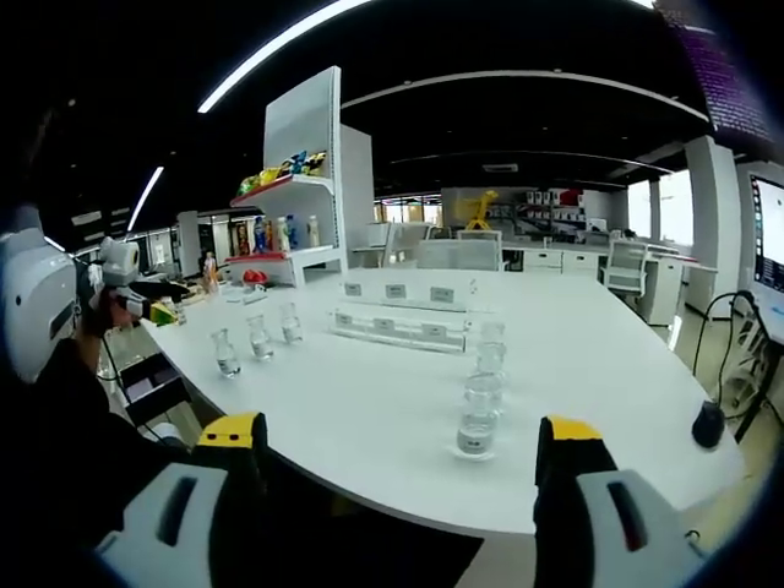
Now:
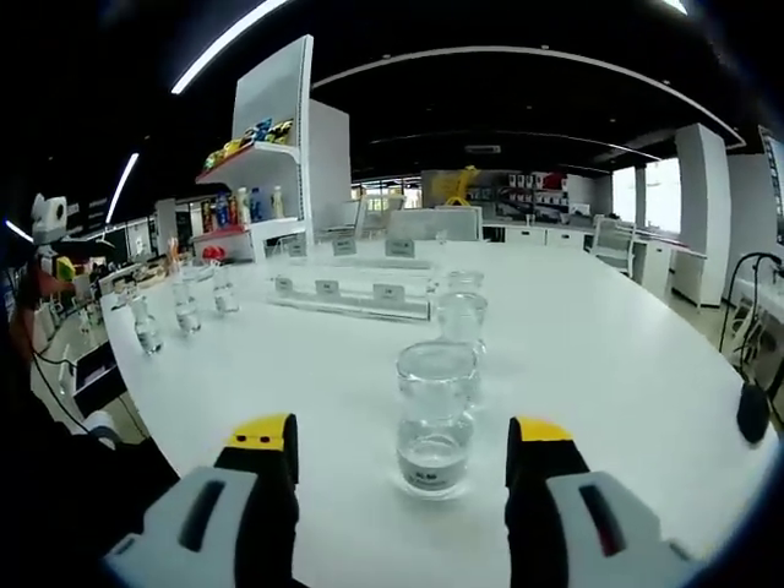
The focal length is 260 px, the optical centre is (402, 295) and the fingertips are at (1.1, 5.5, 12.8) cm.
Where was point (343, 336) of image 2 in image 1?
[401, 363]
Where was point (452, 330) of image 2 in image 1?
[485, 364]
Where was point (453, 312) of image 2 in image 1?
[487, 356]
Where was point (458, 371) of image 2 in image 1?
[490, 390]
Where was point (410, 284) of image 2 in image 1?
[450, 324]
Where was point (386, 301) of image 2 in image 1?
[432, 337]
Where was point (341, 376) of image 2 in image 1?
[407, 393]
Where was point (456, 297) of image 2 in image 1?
[488, 346]
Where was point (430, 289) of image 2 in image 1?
[466, 329]
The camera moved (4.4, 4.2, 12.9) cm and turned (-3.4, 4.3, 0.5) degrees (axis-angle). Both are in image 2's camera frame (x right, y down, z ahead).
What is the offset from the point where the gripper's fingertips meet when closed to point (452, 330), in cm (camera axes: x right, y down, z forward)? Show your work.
Same point in image 1: (485, 364)
Lens distortion: too large to triangulate
Depth by eye ≈ 18.8 cm
Right of the camera = (x − centre x) × depth / focal length = (452 − 402) × 18.8 / 260 = 3.6 cm
Down from the camera = (y − centre y) × depth / focal length = (330 − 295) × 18.8 / 260 = 2.5 cm
Offset = (right, down, depth) − fingertips = (3.6, 2.5, 18.8) − (1.1, 5.5, 12.8) = (2.5, -3.0, 6.0) cm
Would closing now pinch that exact spot? no
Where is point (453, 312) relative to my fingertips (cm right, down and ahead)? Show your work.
Same point in image 1: (487, 356)
Lens distortion: too large to triangulate
Depth by eye ≈ 18.6 cm
Right of the camera = (x − centre x) × depth / focal length = (453 − 402) × 18.6 / 260 = 3.6 cm
Down from the camera = (y − centre y) × depth / focal length = (312 − 295) × 18.6 / 260 = 1.2 cm
Offset = (right, down, depth) − fingertips = (3.6, 1.2, 18.6) − (1.1, 5.5, 12.8) = (2.5, -4.3, 5.8) cm
Would closing now pinch that exact spot? no
